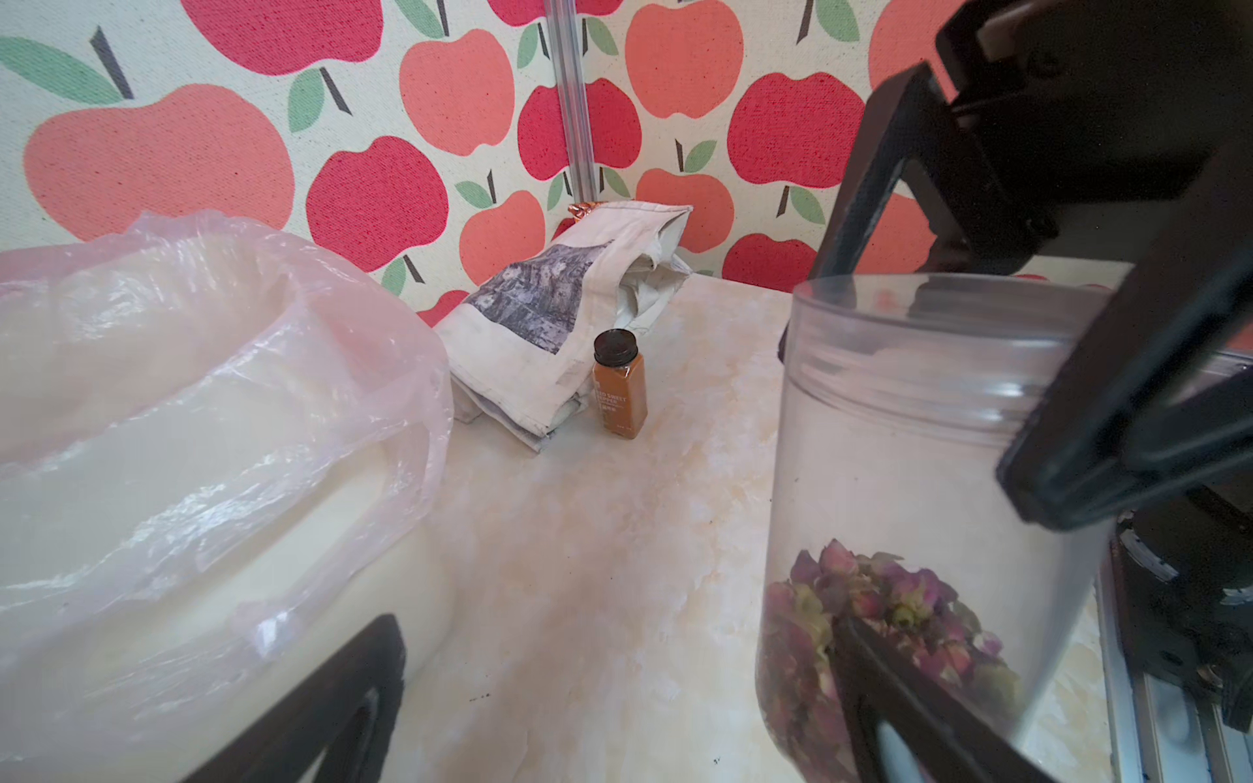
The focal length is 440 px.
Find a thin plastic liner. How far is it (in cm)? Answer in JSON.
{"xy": [185, 400], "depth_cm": 15.1}
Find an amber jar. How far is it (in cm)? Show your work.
Pixel: (620, 363)
Edge pixels: (615, 329), (623, 436)
Size in the image = sqrt((623 - 615)**2 + (436 - 329)**2) = 107 px
Actual size ~ 10.9 cm
Distance = focal length * actual size / size in the image = 440 * 10.9 / 107 = 44.8 cm
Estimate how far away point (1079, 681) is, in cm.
28.0
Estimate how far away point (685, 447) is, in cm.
45.4
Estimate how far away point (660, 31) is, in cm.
61.5
